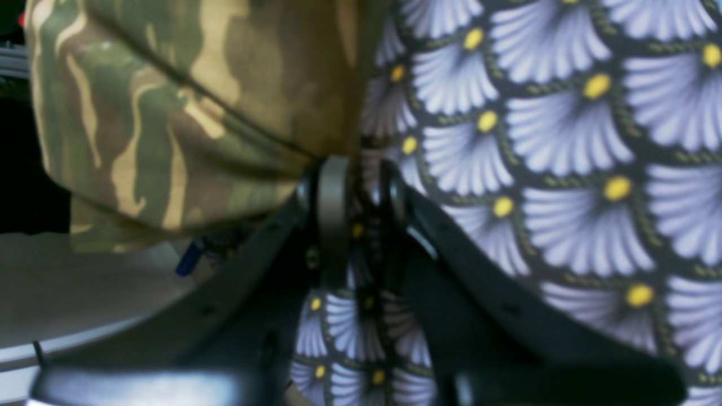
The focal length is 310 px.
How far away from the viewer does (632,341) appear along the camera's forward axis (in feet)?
0.255

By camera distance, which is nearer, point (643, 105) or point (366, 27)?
point (643, 105)

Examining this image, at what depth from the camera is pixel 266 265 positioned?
0.229 feet

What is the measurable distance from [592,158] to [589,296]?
1.46 inches

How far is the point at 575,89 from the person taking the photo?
0.272 feet

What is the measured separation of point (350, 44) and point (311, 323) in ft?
0.373

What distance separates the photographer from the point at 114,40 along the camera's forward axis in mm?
125

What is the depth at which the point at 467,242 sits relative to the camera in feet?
0.252

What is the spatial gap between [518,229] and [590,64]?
4.8cm

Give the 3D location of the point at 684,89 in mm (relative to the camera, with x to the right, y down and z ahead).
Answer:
(76, -27, 71)

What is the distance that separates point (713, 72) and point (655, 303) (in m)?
0.056

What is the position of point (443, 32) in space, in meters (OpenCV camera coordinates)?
(0.027, -0.057, 0.103)

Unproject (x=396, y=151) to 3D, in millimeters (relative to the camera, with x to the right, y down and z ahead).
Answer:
(13, -19, 113)

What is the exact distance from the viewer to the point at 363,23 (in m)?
0.110

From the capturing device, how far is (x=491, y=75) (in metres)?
0.095

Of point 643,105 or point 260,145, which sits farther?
point 260,145

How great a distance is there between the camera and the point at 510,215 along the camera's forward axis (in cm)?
9.3

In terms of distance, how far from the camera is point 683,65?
0.071 metres

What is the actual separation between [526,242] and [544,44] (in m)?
0.057

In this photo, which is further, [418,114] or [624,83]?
[418,114]

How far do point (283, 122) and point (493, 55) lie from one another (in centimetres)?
7.3
